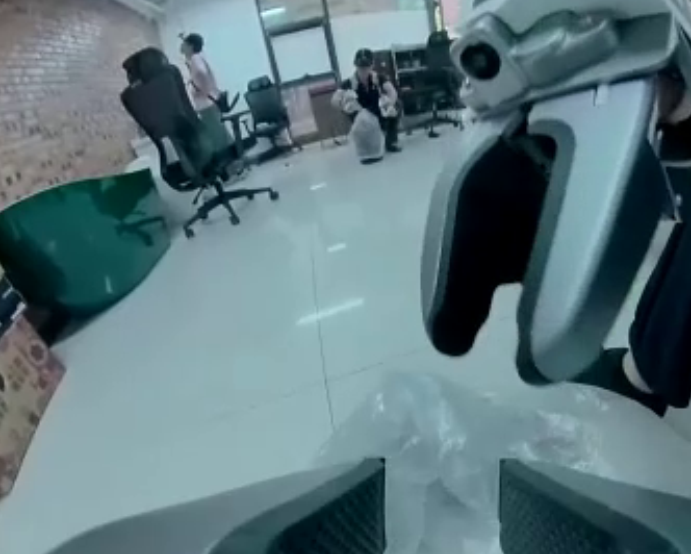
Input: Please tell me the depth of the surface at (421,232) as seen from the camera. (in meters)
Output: 1.241 meters
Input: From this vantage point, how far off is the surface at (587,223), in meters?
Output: 0.067 meters
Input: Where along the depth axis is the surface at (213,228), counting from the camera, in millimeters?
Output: 2184 millimeters
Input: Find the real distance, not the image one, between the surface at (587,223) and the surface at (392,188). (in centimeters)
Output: 185.7 centimeters
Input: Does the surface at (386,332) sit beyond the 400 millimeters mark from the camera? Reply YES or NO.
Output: YES
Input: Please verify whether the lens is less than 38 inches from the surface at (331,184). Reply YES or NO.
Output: NO
